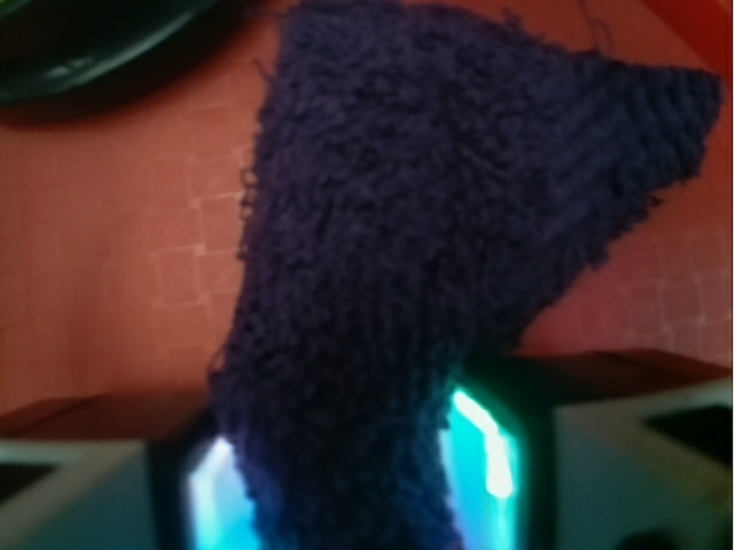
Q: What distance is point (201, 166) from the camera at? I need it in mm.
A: 73 mm
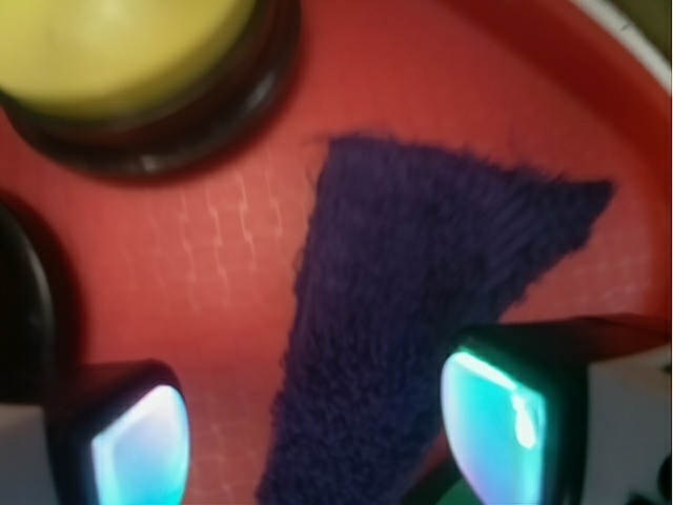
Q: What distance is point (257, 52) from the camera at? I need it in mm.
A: 81 mm
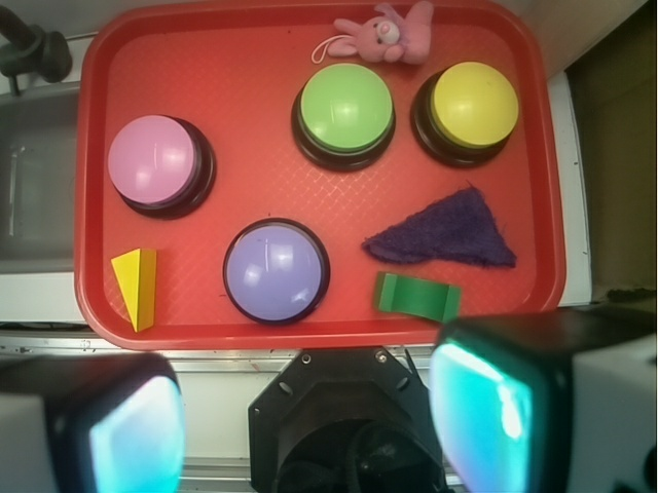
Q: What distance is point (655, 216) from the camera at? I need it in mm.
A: 242 mm
